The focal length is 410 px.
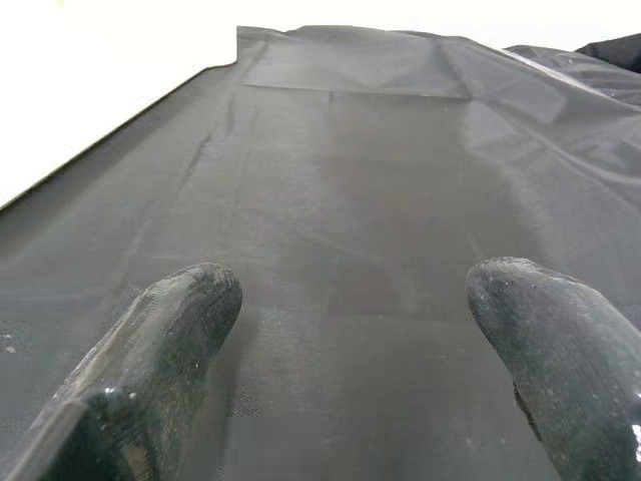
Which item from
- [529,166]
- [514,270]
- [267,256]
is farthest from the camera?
[529,166]

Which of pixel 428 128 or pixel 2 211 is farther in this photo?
pixel 428 128

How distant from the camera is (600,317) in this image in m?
0.066

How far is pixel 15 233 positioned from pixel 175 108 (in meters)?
0.161

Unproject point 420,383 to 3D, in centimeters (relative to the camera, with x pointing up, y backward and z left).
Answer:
(-4.7, -12.9, -3.2)

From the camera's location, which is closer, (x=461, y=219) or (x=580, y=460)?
(x=580, y=460)

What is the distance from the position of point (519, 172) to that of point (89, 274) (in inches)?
9.66

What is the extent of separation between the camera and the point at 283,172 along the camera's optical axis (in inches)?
9.37

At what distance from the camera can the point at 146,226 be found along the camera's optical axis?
191 mm

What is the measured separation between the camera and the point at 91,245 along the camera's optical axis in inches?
6.98

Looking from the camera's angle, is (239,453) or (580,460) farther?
(239,453)

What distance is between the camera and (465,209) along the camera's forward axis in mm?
218

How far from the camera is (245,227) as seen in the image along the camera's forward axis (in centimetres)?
19.4

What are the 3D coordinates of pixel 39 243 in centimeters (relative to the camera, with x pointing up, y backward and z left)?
(-0.3, -17.5, 12.2)

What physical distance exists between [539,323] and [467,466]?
61mm

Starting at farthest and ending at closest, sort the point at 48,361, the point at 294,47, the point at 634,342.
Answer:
the point at 294,47
the point at 48,361
the point at 634,342

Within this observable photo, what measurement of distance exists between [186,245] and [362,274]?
3.13 inches

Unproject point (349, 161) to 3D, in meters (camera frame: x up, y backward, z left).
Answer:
(0.047, -0.253, -0.018)

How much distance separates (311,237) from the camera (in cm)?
18.9

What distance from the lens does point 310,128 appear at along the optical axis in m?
0.290

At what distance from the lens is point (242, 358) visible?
13.3 centimetres

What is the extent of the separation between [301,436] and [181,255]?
96mm

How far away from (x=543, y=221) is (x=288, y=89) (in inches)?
9.23
